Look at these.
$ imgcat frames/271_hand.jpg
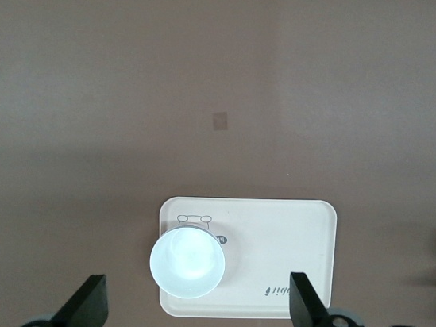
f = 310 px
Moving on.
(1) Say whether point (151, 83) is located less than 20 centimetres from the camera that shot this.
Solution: no
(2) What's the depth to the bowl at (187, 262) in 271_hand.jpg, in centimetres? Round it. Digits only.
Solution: 53
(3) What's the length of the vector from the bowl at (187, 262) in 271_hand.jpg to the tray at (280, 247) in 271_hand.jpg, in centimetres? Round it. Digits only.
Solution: 17
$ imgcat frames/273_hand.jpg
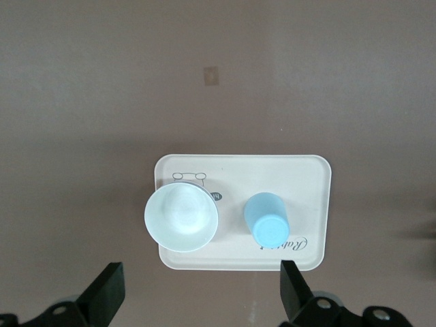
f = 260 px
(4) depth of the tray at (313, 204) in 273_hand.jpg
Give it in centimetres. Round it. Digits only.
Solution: 47
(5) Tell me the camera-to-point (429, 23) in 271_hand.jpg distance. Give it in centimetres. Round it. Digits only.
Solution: 50
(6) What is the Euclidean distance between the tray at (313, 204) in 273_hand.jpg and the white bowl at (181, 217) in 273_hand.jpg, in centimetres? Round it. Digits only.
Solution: 24
